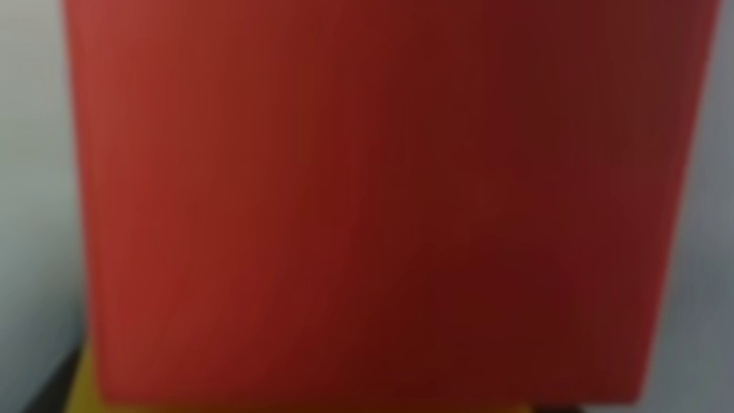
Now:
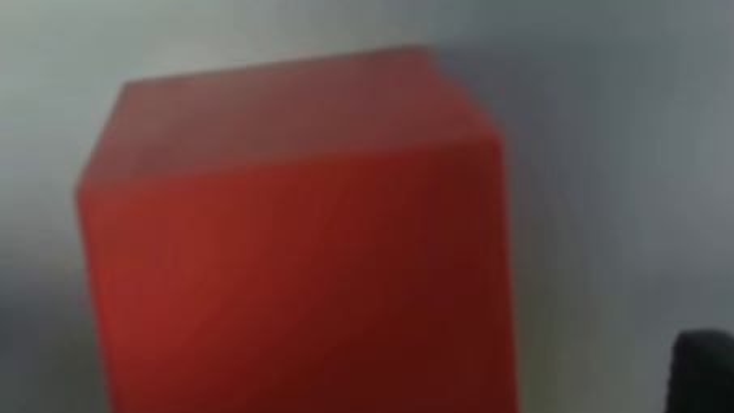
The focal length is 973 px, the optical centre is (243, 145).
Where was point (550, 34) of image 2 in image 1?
out of view
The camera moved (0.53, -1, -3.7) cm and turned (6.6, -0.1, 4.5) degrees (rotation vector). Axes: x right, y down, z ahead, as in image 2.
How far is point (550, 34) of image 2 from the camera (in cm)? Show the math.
Match in image 1: out of view, so can't triangulate
Depth ~ 13.7 cm
